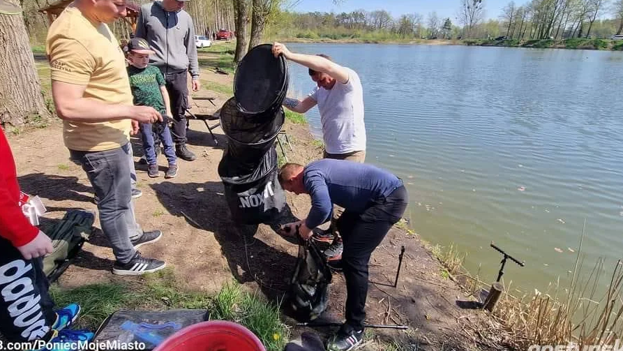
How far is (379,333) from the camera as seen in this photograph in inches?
105

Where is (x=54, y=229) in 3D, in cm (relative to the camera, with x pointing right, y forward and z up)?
(-193, 264, -41)

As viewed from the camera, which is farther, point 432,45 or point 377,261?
point 432,45

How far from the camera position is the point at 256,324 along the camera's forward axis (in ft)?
7.57

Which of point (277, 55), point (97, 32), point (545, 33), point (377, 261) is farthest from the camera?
point (545, 33)

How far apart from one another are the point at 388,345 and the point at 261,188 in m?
1.56

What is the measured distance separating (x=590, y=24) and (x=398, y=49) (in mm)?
41427

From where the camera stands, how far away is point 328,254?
11.7 ft

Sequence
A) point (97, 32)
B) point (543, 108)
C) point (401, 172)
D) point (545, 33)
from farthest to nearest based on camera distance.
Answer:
point (545, 33), point (543, 108), point (401, 172), point (97, 32)

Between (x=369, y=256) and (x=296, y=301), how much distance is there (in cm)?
65

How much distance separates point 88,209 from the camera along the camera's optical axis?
3.37 metres

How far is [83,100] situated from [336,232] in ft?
8.45

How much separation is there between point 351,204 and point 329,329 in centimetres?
95

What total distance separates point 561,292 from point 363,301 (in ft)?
10.4

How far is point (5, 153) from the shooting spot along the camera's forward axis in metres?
1.51

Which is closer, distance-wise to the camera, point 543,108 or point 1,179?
point 1,179

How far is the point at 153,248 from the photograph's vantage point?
299cm

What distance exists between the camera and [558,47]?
172 ft

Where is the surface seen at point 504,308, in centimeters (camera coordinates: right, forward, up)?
(170, 319, -117)

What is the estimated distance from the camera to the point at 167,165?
4564 millimetres

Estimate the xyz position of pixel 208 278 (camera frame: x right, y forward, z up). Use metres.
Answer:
(-0.80, 2.77, -0.80)

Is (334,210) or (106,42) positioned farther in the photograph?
(334,210)

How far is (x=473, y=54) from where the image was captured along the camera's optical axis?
39382 millimetres
